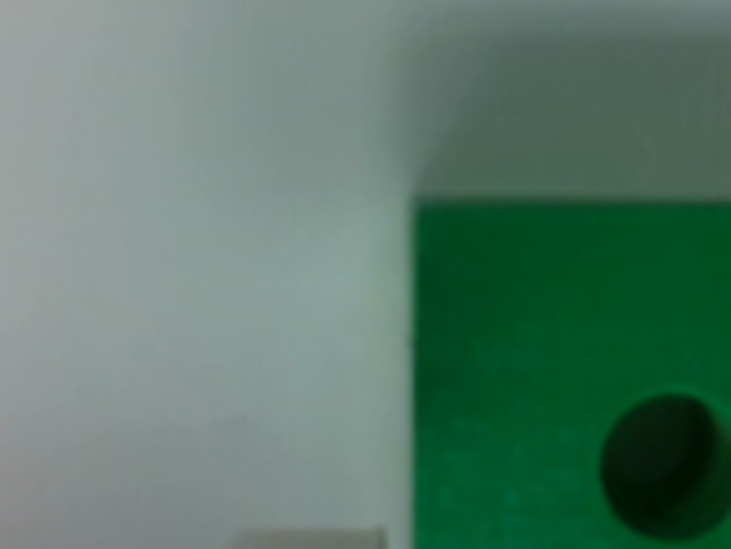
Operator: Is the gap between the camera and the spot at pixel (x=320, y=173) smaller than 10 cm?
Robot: Nope
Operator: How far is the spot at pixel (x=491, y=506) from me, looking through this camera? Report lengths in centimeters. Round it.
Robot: 18 cm
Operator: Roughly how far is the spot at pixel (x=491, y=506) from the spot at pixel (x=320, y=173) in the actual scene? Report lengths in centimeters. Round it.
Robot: 5 cm
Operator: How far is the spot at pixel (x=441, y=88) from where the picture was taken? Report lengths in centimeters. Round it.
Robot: 20 cm
